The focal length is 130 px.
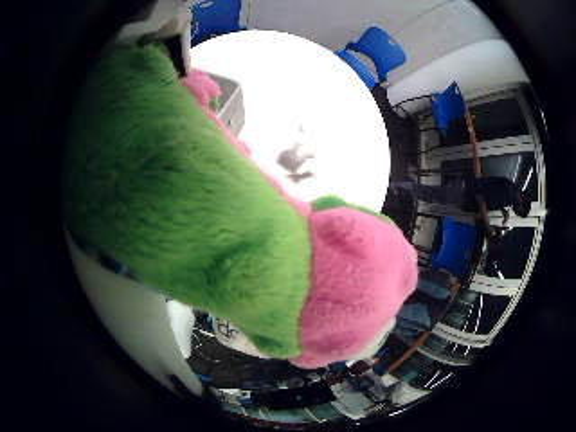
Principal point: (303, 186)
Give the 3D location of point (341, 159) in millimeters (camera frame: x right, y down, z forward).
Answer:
(130, -86, 466)

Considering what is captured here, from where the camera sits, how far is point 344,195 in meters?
0.468

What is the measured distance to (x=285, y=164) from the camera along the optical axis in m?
0.341

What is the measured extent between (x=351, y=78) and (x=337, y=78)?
96mm

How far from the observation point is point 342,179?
0.467 meters

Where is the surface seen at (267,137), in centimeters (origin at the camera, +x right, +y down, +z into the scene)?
(-11.2, -13.8, 38.3)

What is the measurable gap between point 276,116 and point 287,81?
148mm

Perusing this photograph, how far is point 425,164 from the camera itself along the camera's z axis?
1916 millimetres

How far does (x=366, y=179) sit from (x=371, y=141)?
168mm

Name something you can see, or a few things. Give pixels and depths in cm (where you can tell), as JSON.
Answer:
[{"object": "green plush toy", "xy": [189, 207]}, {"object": "round white table", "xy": [333, 108], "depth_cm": 46.0}]

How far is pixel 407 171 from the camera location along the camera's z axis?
1775 mm

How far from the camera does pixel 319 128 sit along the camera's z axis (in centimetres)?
43.5

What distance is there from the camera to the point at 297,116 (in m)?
0.409

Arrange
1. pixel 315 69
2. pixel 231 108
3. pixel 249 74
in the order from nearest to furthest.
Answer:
pixel 231 108
pixel 249 74
pixel 315 69

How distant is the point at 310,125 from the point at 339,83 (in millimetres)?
269

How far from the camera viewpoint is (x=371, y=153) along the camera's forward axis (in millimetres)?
517

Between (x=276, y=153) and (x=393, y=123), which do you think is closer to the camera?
(x=276, y=153)

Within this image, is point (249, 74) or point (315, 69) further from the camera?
point (315, 69)
